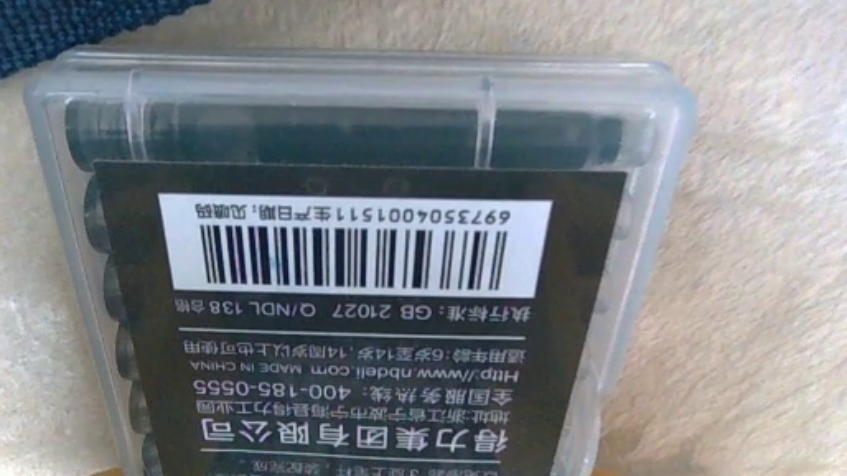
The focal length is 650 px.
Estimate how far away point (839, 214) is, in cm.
6.6
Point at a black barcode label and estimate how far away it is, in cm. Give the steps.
Position in the image: (229, 242)
Endpoints: (168, 242), (542, 249)
Apparent size = sqrt((542 - 168)^2 + (249 - 242)^2) = 374 px
Physical size: about 3.4 cm
Depth = focal length * physical size / apparent size = 650 * 3.4 / 374 = 5.9 cm
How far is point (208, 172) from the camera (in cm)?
5.5
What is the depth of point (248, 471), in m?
0.07
